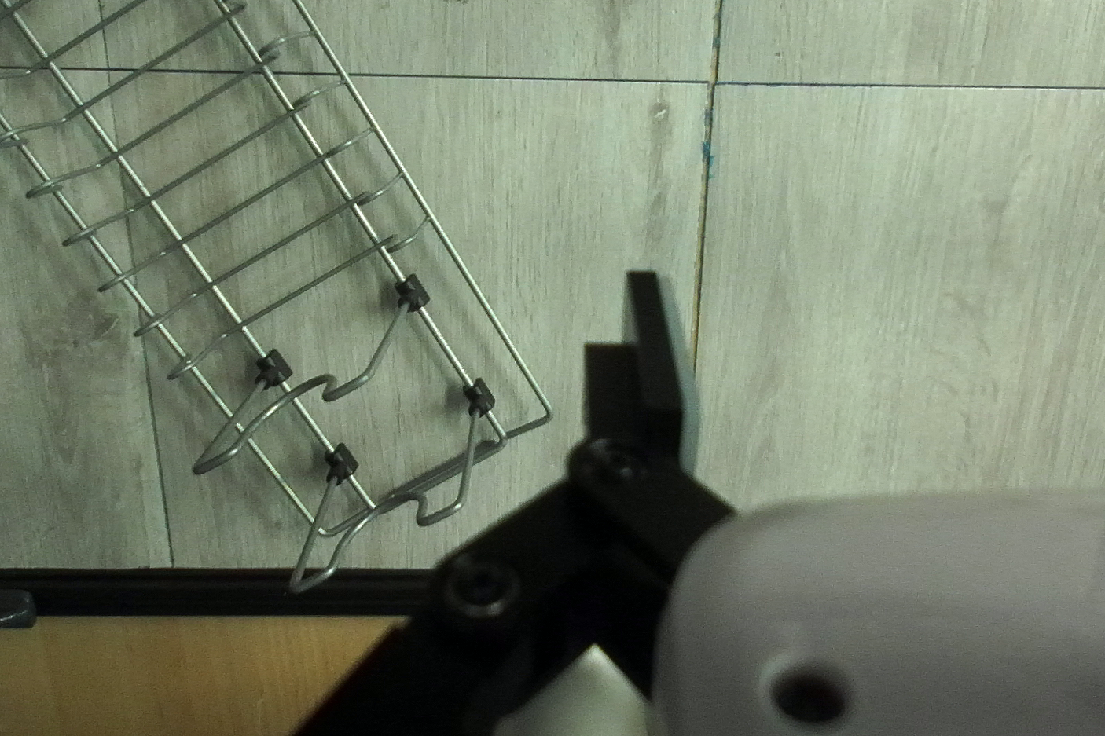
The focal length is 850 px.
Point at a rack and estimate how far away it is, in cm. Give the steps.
Location: (276, 395)
Edges: (98, 288), (368, 107)
Apparent span = √((368 - 98)² + (288 - 107)²) = 325 px
True span ≈ 17.7 cm
Depth = focal length · true span / apparent span = 850 · 17.7 / 325 = 46.3 cm
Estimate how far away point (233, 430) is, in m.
0.491
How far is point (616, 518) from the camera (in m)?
0.098
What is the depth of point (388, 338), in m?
0.473
